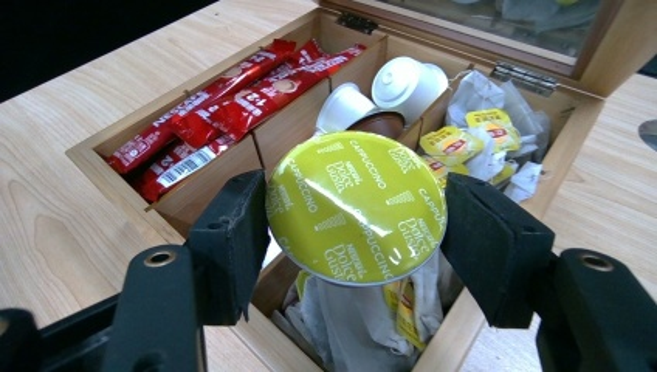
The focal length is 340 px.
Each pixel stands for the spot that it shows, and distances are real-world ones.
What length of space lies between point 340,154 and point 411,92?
0.14 metres

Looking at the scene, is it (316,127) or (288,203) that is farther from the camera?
(316,127)

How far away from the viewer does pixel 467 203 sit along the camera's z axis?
0.276 feet

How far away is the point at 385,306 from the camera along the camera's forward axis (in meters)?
0.13

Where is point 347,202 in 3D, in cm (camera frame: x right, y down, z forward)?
(0.5, 0.4, 8.6)

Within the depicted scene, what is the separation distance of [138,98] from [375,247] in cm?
35.4

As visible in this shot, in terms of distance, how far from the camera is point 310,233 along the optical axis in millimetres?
81

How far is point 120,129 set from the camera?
204mm

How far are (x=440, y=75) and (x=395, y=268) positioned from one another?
19.2 cm

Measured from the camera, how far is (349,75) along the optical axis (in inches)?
9.51

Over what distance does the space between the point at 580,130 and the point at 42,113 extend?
0.46 metres

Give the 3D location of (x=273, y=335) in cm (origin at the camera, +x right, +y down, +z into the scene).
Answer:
(-2.0, 5.6, 12.5)

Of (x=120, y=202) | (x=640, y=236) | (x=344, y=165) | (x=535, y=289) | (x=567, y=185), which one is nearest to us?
(x=535, y=289)

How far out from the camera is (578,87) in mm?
196

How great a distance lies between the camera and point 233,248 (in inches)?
2.67

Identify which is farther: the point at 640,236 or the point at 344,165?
the point at 640,236

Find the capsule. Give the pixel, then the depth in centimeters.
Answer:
(357, 205), 8.5 centimeters

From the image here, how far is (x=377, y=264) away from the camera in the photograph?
0.08m
